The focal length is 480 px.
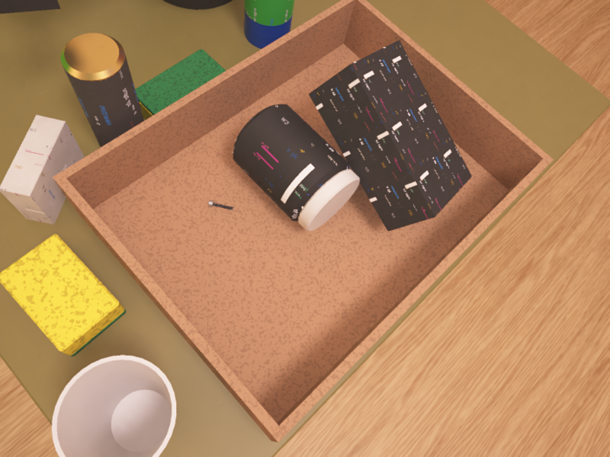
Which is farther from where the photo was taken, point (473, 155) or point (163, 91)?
point (473, 155)

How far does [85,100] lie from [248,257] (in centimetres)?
21.3

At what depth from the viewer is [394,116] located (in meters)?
0.452

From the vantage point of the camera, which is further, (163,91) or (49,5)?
(163,91)

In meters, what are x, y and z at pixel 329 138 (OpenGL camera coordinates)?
(0.030, 0.108, -0.572)

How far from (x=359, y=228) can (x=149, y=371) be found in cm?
26.7

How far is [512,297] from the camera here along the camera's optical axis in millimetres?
1429

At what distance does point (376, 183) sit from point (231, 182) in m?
0.162

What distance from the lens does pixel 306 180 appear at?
17.90 inches

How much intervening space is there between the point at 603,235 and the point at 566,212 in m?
0.138

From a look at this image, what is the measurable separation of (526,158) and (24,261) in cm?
51.9

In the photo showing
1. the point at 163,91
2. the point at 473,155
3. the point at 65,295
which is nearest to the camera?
the point at 65,295

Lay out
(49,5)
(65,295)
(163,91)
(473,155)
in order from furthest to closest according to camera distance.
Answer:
1. (473,155)
2. (163,91)
3. (65,295)
4. (49,5)

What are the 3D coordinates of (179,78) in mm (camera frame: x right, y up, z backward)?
(-140, 167, -535)

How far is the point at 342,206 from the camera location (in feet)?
1.763

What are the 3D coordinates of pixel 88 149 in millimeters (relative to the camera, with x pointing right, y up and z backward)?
(-238, 87, -526)

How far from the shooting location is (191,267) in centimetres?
48.6

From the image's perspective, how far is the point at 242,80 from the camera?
0.522 meters

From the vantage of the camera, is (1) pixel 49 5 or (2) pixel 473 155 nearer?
(1) pixel 49 5

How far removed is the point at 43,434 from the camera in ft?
3.694

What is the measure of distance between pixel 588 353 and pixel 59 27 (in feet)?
4.956

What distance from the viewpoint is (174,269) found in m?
0.483

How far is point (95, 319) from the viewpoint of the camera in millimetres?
424
